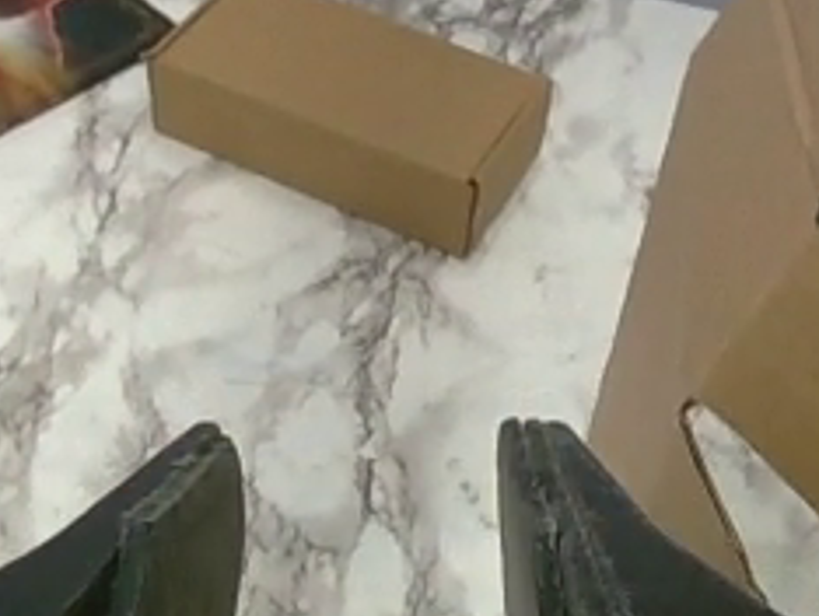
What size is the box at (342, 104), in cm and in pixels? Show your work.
Real size ≈ 18.7 cm
Edges: (171, 39), (521, 173)
Apparent size = √((521 − 171)² + (173 − 39)²) = 375 px
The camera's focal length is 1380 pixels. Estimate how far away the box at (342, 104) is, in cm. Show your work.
Distance = focal length × real size / apparent size = 1380 × 18.7 / 375 = 68.8 cm
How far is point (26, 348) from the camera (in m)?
0.61
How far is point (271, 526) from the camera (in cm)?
56.4
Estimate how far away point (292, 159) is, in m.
0.68
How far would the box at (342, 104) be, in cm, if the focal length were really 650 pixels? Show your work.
Distance = focal length × real size / apparent size = 650 × 18.7 / 375 = 32.4 cm
